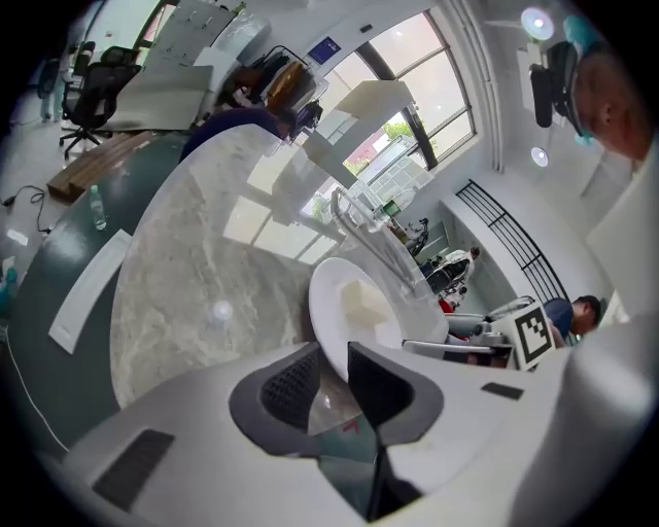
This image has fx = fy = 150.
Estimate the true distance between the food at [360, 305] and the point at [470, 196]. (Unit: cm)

~609.2 cm.

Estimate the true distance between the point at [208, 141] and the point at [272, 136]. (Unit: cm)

~32.0 cm.

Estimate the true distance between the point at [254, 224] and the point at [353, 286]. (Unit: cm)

~11.1 cm.

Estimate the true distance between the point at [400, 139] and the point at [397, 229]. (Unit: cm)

~244.4 cm.

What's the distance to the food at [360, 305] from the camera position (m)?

~0.137 m.

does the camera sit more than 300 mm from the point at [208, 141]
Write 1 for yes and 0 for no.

0

